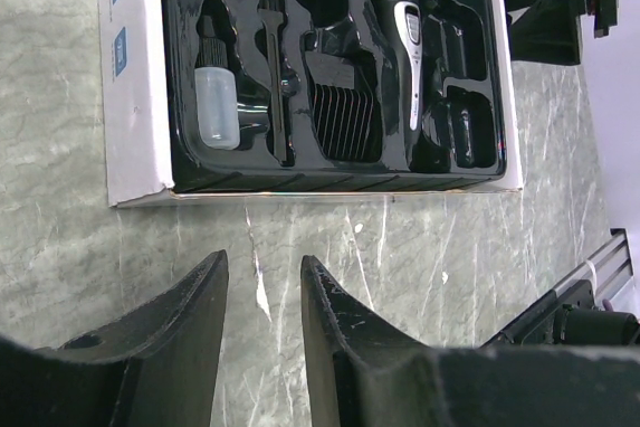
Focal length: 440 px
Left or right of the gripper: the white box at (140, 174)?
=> Left.
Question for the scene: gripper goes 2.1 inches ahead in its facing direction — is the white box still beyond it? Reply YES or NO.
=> NO.
